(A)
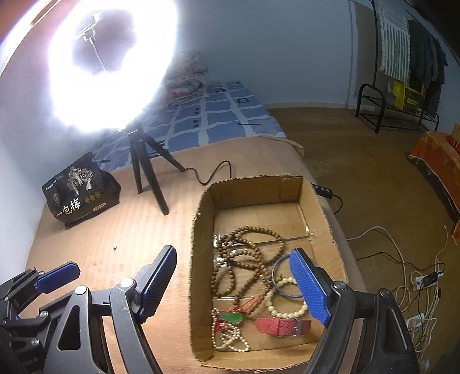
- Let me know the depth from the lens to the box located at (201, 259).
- 22.7 centimetres.
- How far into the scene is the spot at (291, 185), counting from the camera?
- 28.4 centimetres.
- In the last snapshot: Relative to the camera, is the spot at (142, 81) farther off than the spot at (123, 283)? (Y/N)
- Y.
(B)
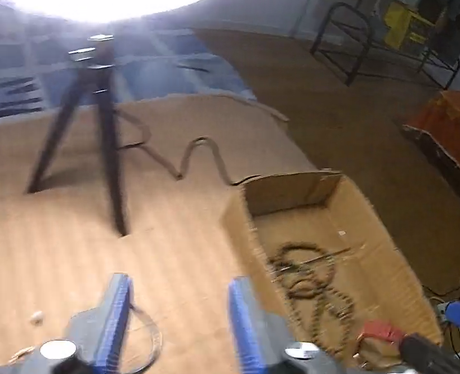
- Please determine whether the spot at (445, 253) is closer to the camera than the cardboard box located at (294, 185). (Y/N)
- N.
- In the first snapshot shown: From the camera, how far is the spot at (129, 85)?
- 19.6 centimetres.
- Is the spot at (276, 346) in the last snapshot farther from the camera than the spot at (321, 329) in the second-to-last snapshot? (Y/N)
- N.
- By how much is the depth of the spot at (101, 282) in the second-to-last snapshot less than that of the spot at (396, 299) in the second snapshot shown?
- 11.7 centimetres.
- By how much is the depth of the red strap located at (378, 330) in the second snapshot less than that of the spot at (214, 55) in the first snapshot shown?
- 76.0 centimetres.
